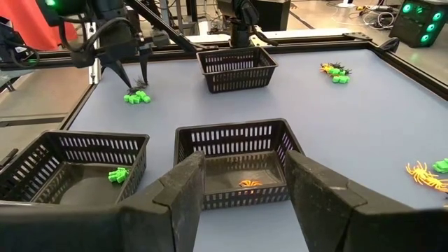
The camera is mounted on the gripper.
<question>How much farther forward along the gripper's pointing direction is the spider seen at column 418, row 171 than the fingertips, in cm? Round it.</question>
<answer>17 centimetres</answer>
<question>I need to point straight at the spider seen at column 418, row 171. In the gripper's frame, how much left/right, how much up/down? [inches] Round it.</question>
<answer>Right by 10 inches, down by 4 inches</answer>
